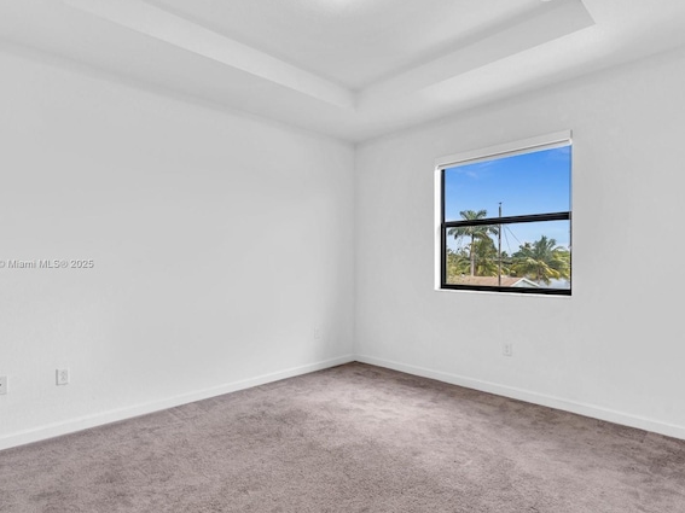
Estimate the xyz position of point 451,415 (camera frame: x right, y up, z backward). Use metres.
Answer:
(0.81, -1.19, -3.20)

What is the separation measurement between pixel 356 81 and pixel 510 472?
124 inches

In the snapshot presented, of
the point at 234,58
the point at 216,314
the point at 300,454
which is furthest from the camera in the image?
the point at 216,314

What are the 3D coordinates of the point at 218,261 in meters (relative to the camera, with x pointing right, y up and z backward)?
(-1.08, -0.04, -3.65)

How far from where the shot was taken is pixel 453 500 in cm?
207

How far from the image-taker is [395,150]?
4.55 m

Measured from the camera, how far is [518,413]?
3.26 meters

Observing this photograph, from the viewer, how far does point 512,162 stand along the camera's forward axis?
152 inches

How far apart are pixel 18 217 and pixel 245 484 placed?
2.17 m

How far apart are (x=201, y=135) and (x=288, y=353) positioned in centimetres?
218

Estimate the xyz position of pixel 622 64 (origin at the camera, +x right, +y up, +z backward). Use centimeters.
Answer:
(196, 135, -310)

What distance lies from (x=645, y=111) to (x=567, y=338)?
1692mm

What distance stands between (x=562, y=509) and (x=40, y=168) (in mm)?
3556

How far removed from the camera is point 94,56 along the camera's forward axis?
281cm

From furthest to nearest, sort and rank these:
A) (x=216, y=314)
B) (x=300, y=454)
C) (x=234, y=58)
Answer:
(x=216, y=314) → (x=234, y=58) → (x=300, y=454)

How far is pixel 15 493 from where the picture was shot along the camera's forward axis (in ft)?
6.75

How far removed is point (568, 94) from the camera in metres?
3.36

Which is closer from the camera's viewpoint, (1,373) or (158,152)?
(1,373)

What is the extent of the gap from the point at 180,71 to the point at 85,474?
2657mm

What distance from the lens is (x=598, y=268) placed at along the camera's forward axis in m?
3.21

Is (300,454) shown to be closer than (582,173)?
Yes

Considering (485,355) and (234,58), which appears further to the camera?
(485,355)

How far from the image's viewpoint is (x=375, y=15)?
9.09 ft
